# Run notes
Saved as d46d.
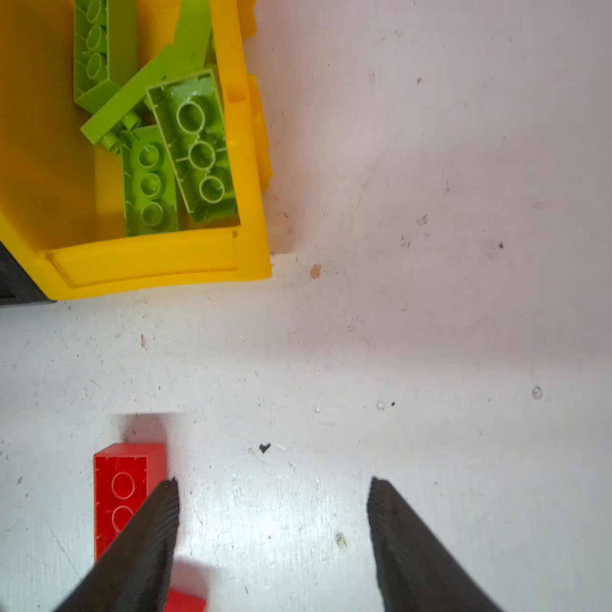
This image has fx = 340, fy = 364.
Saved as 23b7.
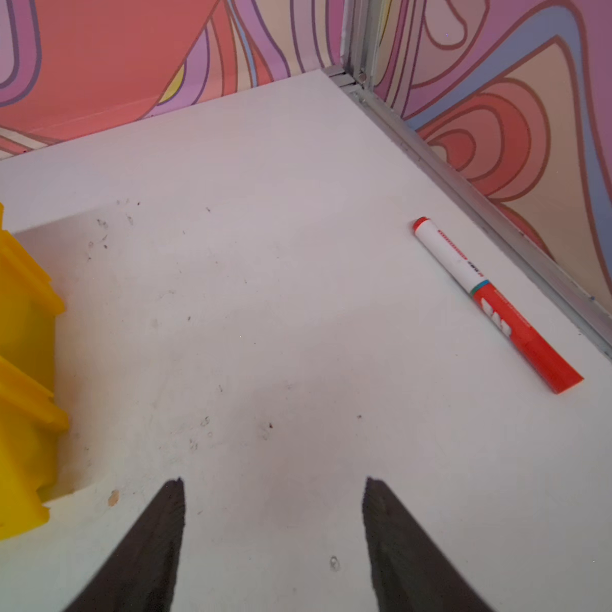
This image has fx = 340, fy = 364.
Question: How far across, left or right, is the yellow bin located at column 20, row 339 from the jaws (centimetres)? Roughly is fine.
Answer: Left: 15 cm

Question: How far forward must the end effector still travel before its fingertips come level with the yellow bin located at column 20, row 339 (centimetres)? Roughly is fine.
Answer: About 12 cm

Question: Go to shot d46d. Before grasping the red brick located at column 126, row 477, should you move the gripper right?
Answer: No

